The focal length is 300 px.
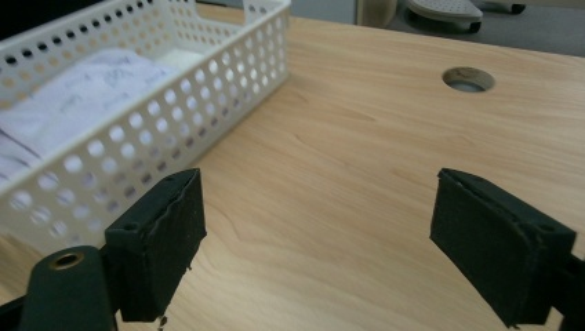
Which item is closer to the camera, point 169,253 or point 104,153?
point 169,253

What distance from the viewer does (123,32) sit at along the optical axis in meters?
0.357

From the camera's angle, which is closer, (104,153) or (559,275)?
(559,275)

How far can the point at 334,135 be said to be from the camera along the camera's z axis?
0.883 ft

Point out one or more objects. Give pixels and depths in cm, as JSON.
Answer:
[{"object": "basket wall", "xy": [157, 131], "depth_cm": 21.3}]

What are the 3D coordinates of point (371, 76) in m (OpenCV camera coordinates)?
(0.088, -0.097, 0.329)

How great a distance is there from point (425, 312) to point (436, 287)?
1.7 cm

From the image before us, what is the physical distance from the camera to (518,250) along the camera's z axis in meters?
0.066

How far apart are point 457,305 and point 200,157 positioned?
0.711 feet

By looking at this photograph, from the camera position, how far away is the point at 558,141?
0.786 feet

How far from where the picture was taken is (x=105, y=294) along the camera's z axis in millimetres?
52

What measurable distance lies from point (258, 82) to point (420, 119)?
155mm

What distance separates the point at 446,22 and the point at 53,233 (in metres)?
1.928

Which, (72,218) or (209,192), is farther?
(209,192)

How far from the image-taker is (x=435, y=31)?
1.572 meters

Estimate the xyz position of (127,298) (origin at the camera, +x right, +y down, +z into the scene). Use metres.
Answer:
(-0.035, 0.029, 0.064)

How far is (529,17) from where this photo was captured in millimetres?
1590

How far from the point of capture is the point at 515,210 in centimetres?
7.0
